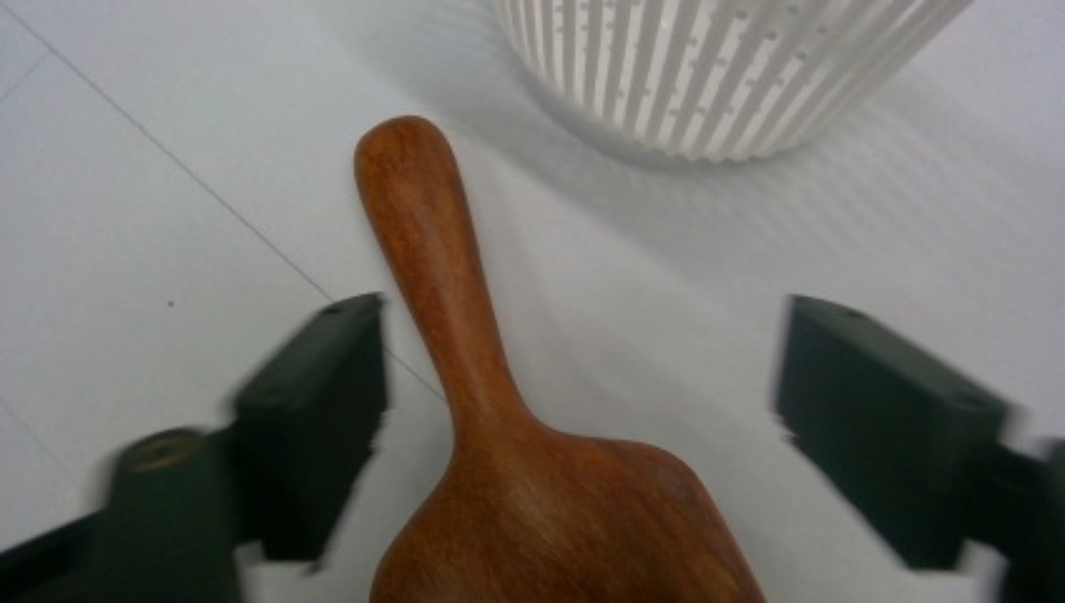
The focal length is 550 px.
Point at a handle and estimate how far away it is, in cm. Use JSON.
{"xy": [408, 179], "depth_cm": 15.4}
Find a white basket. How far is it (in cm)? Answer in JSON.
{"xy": [719, 79], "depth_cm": 12.2}
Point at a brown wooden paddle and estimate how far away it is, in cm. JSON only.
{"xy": [563, 518], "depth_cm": 11.5}
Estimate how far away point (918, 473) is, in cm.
6.7
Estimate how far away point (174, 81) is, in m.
0.19
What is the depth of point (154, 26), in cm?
19.5
